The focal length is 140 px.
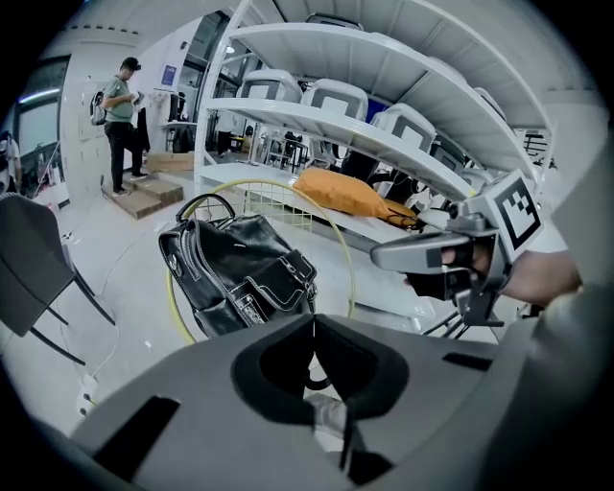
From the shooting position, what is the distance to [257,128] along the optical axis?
1033 millimetres

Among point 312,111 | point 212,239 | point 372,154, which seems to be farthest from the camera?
point 372,154

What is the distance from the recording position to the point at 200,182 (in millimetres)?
726

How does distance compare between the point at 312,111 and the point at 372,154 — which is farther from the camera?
the point at 372,154

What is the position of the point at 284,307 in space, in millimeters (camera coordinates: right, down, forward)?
(-39, 103, 221)

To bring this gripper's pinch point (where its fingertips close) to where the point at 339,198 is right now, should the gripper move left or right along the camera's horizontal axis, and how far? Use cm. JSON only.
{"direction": "right", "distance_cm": 11.0}

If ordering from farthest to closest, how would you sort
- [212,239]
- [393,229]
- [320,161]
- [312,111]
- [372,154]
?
[320,161] > [372,154] > [393,229] > [312,111] > [212,239]

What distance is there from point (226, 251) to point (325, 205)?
43.6 cm

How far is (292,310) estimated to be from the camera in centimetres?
22.9

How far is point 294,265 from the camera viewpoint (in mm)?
303

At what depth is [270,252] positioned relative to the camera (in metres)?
0.356

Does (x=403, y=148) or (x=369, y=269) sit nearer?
(x=403, y=148)

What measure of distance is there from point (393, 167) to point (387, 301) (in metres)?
1.032

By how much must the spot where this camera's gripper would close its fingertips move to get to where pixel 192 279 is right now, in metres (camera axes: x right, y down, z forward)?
(-0.191, 0.003, 0.079)

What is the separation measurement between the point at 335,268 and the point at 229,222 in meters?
0.873

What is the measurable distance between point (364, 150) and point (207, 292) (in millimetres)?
1242

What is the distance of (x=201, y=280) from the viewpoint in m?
0.187

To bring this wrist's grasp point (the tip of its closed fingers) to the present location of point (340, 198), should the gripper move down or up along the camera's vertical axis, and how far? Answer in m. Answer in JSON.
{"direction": "up", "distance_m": 0.232}

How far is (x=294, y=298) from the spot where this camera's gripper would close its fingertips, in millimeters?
146

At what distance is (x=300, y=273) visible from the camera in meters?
0.296

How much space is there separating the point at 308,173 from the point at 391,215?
565 mm

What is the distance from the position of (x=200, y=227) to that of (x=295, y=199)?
0.454 metres

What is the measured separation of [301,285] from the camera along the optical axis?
0.278 meters

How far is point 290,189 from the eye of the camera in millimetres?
486

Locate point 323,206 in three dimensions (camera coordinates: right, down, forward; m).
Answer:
(0.063, -0.158, 0.606)

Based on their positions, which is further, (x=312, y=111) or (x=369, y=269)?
(x=369, y=269)

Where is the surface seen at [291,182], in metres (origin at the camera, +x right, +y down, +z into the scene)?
(-0.112, -0.385, 0.869)
